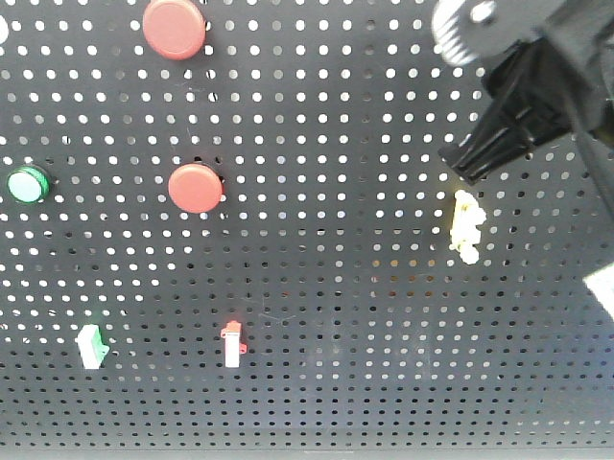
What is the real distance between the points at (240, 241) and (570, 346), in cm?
32.1
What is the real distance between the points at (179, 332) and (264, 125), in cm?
20.8
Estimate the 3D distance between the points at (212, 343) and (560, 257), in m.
0.32
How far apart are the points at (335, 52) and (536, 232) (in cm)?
22.3
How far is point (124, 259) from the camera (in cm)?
39.7
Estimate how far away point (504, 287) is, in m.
0.42
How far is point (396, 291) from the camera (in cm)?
41.4
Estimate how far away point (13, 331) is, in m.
0.43
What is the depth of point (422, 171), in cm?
36.5
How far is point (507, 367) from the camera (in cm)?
45.2
